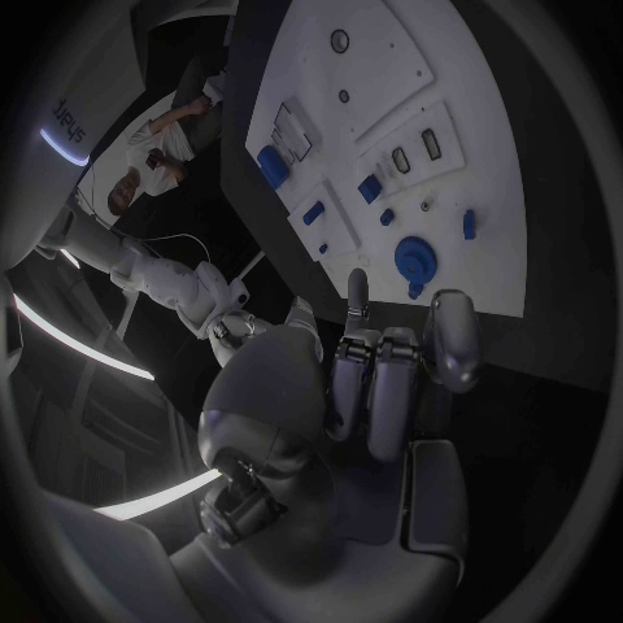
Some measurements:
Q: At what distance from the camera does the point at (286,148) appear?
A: around 22.3 cm
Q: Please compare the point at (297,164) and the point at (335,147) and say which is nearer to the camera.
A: the point at (335,147)
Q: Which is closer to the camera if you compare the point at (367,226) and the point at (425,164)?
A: the point at (425,164)
